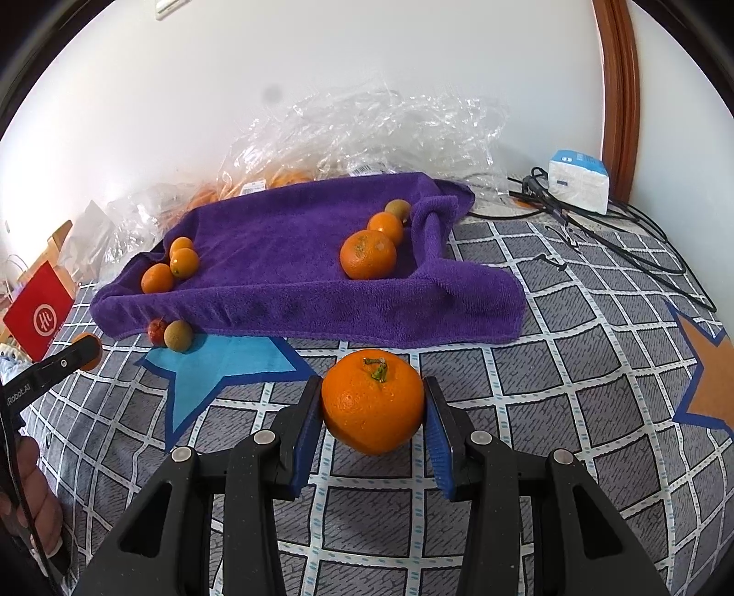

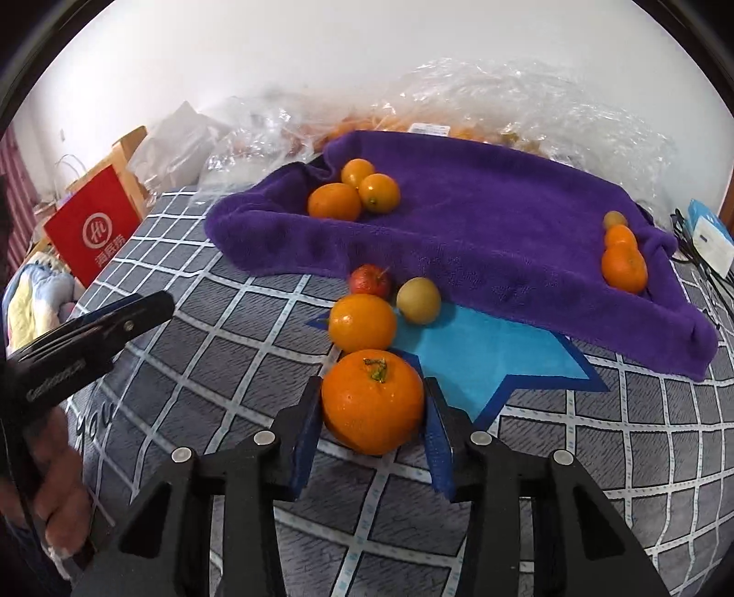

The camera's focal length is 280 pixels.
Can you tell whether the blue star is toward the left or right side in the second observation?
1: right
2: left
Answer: 1: right
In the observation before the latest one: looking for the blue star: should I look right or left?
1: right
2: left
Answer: 2: left
